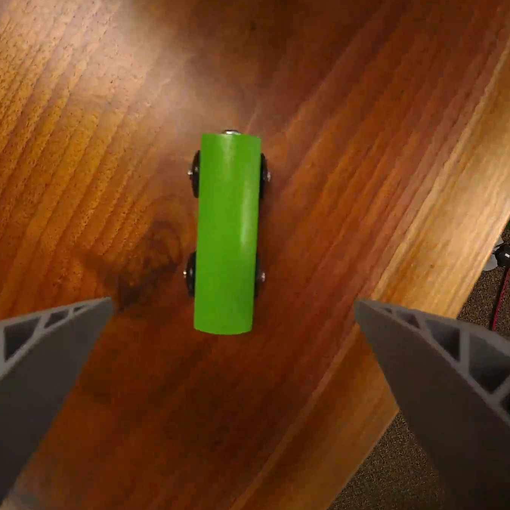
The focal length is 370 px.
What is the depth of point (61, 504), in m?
0.172
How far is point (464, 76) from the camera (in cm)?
16.2
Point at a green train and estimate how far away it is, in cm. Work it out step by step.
Pixel: (227, 171)
Edge pixels: (221, 334), (232, 130)
Span in the image = √((232 − 221)² + (334 − 130)²) = 204 px
Physical span ≈ 7.1 cm
Depth = focal length × physical span / span in the image = 370 × 7.1 / 204 = 12.9 cm
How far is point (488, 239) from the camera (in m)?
0.167
